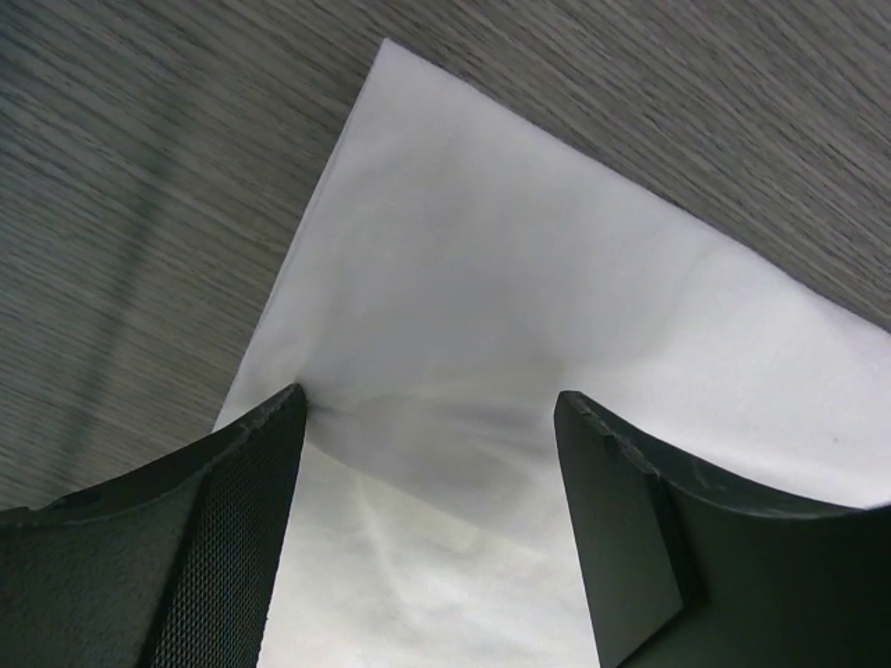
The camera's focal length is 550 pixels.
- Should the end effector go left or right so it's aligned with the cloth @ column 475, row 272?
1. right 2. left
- 1
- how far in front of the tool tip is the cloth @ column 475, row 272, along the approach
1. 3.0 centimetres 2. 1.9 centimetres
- 1
